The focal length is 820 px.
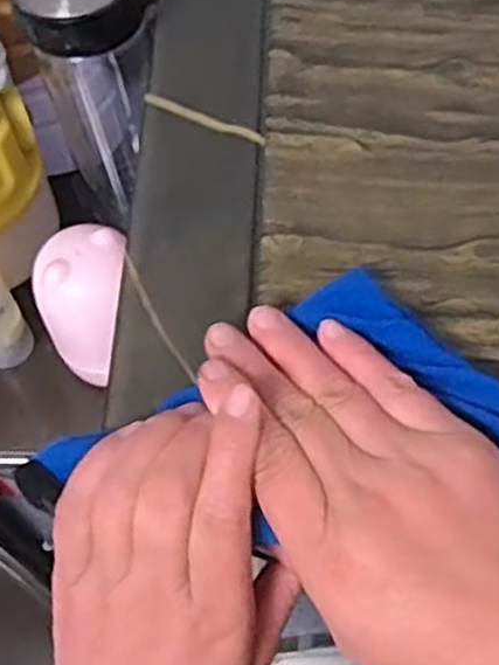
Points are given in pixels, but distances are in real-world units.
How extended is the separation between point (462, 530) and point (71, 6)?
1.042 feet

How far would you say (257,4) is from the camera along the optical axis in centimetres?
47.0

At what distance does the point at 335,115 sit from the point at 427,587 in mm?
251

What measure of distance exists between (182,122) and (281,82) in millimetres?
59

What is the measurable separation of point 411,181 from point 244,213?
85 millimetres

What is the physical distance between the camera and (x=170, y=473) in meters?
0.297

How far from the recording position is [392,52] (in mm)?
453

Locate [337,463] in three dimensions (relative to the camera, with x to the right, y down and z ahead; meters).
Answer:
(0.033, 0.049, 0.303)

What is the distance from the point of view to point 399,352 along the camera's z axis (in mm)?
341

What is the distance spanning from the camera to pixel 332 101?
0.436 m

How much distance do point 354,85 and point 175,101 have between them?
0.308 feet

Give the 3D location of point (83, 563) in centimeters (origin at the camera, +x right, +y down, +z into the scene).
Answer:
(-6.4, 9.0, 31.8)

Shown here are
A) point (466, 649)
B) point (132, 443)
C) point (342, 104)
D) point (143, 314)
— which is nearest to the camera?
point (466, 649)

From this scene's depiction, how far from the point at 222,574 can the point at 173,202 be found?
182 millimetres

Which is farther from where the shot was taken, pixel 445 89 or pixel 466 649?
pixel 445 89

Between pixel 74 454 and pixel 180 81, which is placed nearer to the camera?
pixel 74 454

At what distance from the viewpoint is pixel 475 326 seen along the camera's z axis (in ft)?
1.208

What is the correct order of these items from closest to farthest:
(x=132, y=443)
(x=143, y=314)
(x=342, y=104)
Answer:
1. (x=132, y=443)
2. (x=143, y=314)
3. (x=342, y=104)

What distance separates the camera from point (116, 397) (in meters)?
0.350

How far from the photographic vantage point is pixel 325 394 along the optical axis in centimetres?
32.6

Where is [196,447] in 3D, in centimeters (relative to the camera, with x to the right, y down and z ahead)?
(-1.9, 4.3, 30.3)

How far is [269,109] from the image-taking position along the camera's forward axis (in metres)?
0.434

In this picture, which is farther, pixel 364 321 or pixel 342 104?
pixel 342 104
